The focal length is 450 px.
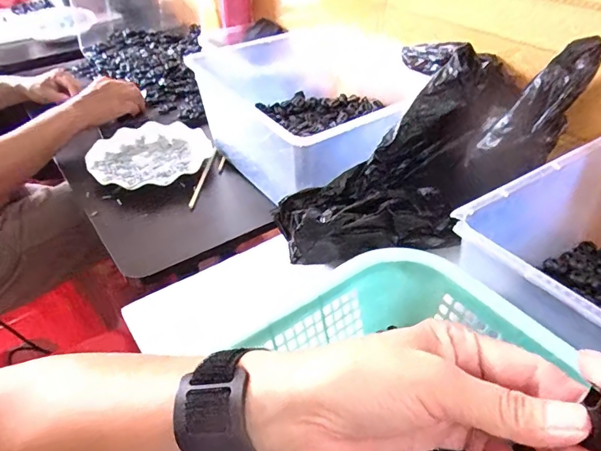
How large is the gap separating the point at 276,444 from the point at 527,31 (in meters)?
0.547

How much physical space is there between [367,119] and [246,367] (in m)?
0.374

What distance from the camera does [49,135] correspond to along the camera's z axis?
26.11 inches

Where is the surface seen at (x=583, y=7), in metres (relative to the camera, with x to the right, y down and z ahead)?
(0.298, -0.229, 0.498)

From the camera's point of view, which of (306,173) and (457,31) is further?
(457,31)

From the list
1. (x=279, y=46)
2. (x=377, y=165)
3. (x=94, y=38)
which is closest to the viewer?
(x=377, y=165)

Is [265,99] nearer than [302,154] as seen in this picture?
No

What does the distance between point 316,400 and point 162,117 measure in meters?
0.707

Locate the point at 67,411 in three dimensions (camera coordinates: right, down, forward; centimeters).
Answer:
(-12.7, 10.2, 23.6)

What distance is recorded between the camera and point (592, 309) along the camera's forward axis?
0.281 metres

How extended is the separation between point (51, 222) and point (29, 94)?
25.8cm

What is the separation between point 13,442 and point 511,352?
0.261 m

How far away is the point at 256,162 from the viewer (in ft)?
2.064

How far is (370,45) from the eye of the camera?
2.564 ft

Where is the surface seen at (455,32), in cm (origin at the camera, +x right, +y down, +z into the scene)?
(20.1, -25.0, 60.5)

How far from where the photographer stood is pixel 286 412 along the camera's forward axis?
19.9cm

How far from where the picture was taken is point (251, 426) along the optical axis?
0.205 meters

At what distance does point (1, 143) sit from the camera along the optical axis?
0.615m

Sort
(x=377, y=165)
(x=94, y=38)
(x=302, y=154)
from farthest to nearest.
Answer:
(x=94, y=38), (x=377, y=165), (x=302, y=154)

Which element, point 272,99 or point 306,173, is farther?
point 272,99

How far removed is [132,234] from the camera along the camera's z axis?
23.46 inches

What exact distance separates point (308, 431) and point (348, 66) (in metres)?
0.706

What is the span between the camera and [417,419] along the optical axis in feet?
0.617
